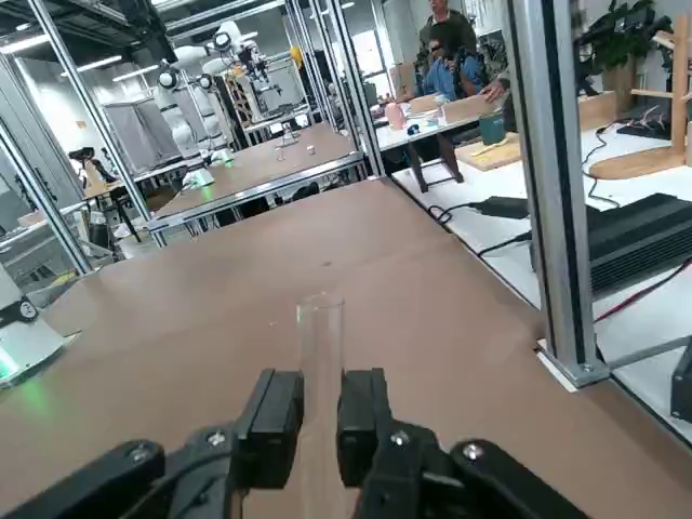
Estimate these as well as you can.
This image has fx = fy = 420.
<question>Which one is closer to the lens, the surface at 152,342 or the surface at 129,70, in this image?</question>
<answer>The surface at 152,342</answer>
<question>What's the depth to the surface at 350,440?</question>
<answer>0.11 m</answer>
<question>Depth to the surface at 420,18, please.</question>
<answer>5.62 m</answer>
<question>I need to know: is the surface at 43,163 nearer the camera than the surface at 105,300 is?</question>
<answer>No</answer>
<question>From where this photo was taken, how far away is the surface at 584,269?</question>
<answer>0.43 m</answer>
